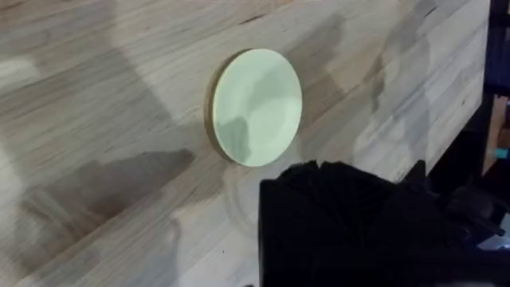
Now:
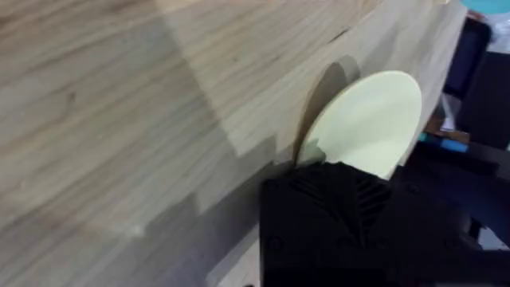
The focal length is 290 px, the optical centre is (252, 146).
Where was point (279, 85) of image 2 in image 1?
[192, 48]
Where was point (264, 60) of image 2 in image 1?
[173, 30]
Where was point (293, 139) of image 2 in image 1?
[216, 88]
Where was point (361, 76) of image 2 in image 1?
[298, 53]
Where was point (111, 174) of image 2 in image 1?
[71, 78]
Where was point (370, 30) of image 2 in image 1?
[294, 17]
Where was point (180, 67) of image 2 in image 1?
[107, 28]
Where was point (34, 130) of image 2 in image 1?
[31, 47]
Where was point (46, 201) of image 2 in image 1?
[38, 82]
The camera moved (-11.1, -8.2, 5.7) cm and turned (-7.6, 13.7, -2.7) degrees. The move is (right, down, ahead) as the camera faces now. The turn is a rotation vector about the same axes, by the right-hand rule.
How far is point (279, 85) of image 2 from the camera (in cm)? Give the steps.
Same point in image 1: (192, 48)
Lens distortion: small
Without the rotation = (192, 48) rotated by (7.6, -13.7, 2.7) degrees = (115, -13)
Parallax in x = 115 − 279 = -164 px
Pixels from centre = 115 − 252 = -137 px
Depth = (focal length × move right − pixels from centre × move ahead) ÷ parallax = (290 × (-11.1) − (-137) × 5.7) ÷ (-164) = (-3219 − (-780.9)) ÷ (-164) = -2438.1 ÷ (-164) = 14.9 cm
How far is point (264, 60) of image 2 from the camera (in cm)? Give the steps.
Same point in image 1: (173, 30)
Lens distortion: small
Without the rotation = (173, 30) rotated by (7.6, -13.7, 2.7) degrees = (90, -39)
Parallax in x = 90 − 264 = -174 px
Pixels from centre = 90 − 252 = -162 px
Depth = (focal length × move right − pixels from centre × move ahead) ÷ parallax = (290 × (-11.1) − (-162) × 5.7) ÷ (-174) = (-3219 − (-923.4)) ÷ (-174) = -2295.6 ÷ (-174) = 13.2 cm
